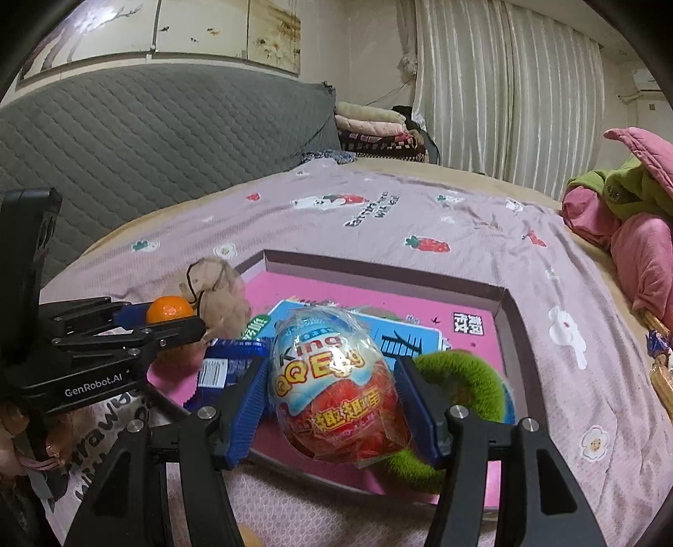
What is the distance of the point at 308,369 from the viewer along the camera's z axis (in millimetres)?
89

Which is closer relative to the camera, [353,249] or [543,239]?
[353,249]

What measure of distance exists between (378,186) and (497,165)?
2127 mm

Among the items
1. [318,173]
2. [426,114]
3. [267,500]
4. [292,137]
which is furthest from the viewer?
[426,114]

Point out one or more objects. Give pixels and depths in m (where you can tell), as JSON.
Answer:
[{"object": "fuzzy ring", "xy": [470, 378]}, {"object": "wrapped egg", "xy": [336, 378], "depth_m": 0.087}]

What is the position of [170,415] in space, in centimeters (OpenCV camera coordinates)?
(-11.8, 8.7, 14.4)

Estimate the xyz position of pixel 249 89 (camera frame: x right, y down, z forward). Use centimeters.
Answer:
(-37.4, -90.2, 82.3)

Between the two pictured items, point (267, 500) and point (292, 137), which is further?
point (292, 137)

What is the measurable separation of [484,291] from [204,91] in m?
1.049

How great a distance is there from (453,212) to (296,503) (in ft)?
1.949

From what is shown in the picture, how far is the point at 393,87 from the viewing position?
193.5cm

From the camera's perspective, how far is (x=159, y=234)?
446 mm

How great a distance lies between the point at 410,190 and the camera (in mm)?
660

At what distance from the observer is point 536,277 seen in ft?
1.005

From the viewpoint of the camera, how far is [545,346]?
0.638ft

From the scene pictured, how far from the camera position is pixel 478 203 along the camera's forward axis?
0.591m

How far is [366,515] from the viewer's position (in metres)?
0.101

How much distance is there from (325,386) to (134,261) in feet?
1.470
